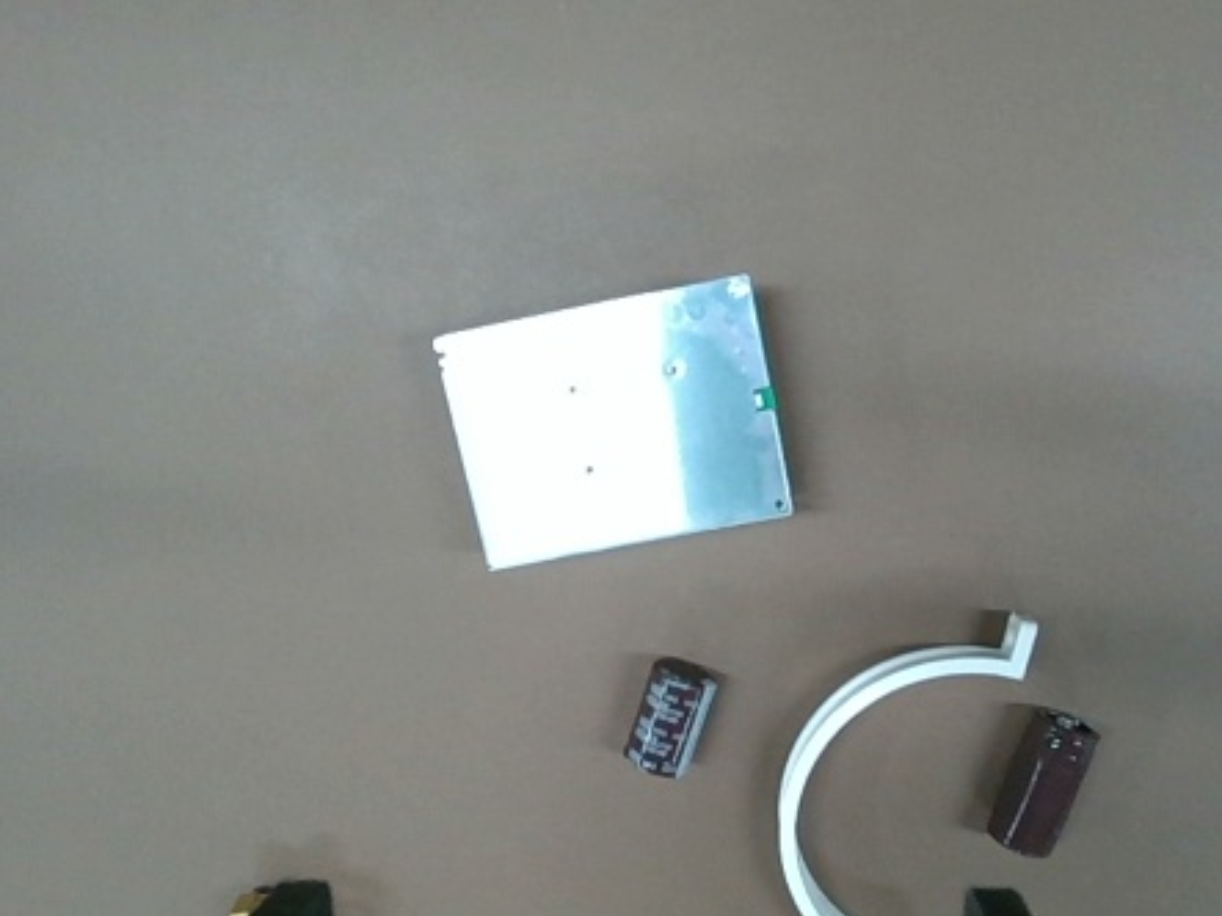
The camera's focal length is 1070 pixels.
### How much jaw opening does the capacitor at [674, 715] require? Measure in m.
roughly 0.03 m

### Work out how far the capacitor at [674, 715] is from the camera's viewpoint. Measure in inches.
roughly 18 in

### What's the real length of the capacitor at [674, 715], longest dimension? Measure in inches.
roughly 2 in

